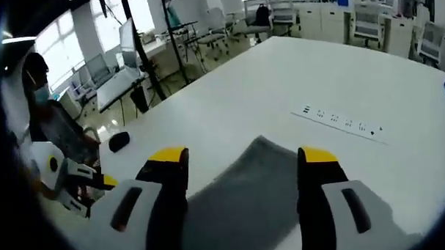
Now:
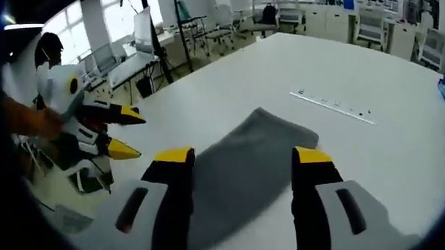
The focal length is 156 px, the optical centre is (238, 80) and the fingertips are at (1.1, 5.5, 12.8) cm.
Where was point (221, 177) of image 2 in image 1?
[222, 220]
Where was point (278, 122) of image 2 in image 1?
[282, 152]
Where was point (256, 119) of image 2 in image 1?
[257, 150]
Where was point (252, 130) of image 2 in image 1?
[253, 164]
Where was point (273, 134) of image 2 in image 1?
[277, 167]
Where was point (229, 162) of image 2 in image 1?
[229, 203]
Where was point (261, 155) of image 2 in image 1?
[264, 193]
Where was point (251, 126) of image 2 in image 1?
[252, 159]
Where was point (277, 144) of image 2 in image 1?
[282, 179]
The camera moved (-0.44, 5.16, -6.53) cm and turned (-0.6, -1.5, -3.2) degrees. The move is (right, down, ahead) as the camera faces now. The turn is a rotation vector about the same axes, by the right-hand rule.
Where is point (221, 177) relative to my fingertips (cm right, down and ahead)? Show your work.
Same point in image 1: (222, 220)
Lens distortion: too large to triangulate
Estimated depth ≈ 25.6 cm
Right of the camera ≈ -3.2 cm
Down from the camera ≈ 18.8 cm
From the fingertips = (right, down, depth) - fingertips = (-3.2, 18.8, 25.6) - (1.1, 5.5, 12.8) = (-4.3, 13.3, 12.8) cm
Would closing now pinch that exact spot? no
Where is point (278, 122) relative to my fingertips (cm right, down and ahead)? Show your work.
Same point in image 1: (282, 152)
Lens distortion: too large to triangulate
Estimated depth ≈ 34.9 cm
Right of the camera ≈ 9.5 cm
Down from the camera ≈ 10.0 cm
From the fingertips = (right, down, depth) - fingertips = (9.5, 10.0, 34.9) - (1.1, 5.5, 12.8) = (8.4, 4.5, 22.1) cm
Would closing now pinch that exact spot? no
